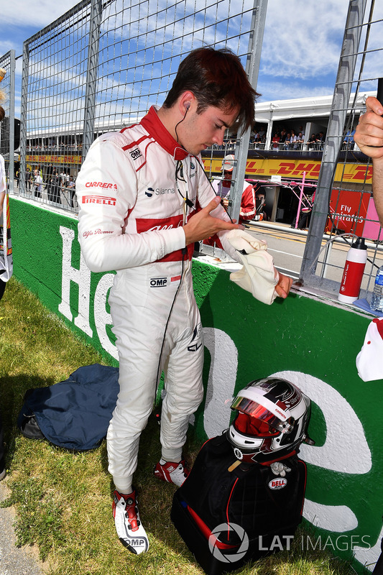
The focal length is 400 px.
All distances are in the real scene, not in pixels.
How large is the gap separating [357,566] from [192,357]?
52.6 inches

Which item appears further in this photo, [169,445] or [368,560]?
[169,445]

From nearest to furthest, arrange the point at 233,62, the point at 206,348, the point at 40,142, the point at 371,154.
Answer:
the point at 371,154, the point at 233,62, the point at 206,348, the point at 40,142

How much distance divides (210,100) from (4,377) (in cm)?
291

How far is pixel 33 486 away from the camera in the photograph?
2.41 m

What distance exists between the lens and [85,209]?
1654 millimetres

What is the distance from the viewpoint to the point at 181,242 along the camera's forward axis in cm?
176

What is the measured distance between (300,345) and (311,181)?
20.3 metres

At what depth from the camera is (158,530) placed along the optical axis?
2213 millimetres

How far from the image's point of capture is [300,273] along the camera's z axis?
2.27 metres

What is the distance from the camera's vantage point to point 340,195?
77.9 inches

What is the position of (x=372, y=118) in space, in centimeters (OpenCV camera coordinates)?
(66, -62, 145)

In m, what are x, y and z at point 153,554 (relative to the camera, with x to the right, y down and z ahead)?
(-0.20, 1.40, 2.08)

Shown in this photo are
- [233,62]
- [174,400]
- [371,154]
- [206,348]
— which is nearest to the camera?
[371,154]

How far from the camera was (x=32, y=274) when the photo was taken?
5.50 meters

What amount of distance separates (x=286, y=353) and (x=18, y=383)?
237cm

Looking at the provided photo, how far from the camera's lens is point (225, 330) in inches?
102

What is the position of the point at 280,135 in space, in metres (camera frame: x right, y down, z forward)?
(6.04, -10.30, 26.91)

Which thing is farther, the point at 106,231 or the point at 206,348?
the point at 206,348

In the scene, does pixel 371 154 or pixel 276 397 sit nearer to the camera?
pixel 371 154

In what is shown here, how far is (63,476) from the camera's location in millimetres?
2523

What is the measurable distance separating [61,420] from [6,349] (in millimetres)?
1341

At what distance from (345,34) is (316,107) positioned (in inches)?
754
